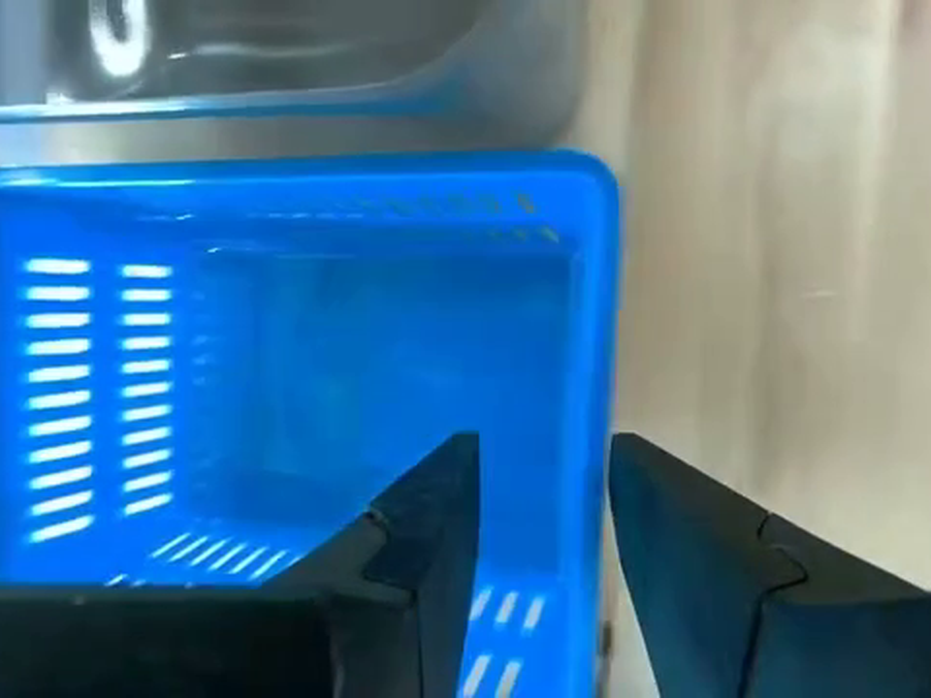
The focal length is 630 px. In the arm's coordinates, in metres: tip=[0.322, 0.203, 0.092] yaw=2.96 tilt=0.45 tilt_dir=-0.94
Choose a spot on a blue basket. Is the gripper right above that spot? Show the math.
Blue basket: pixel (258, 320)
Going straight down, the gripper lands at: (635, 400)
Gap right in the picture: about -0.134 m
Gap up in the picture: about 0.027 m
Picture right, in the arm's axes = (cos(yaw), sin(yaw)) = (cos(2.96), sin(2.96)) = (-0.984, 0.181)
Picture up, in the arm's axes = (-sin(yaw), cos(yaw)) = (-0.181, -0.984)
Move = gap right * picture right + gap up * picture up = -0.134 * (-0.984, 0.181) + 0.027 * (-0.181, -0.984) = (0.127, -0.051) m
Goal = tip + move = (0.322, 0.203) + (0.127, -0.051) = (0.449, 0.152) m
Distance to move = sqrt(0.127^2 + (-0.051)^2) = 0.137 m
Lined up (within 0.02 m)? 0.137 >= 0.02, so no
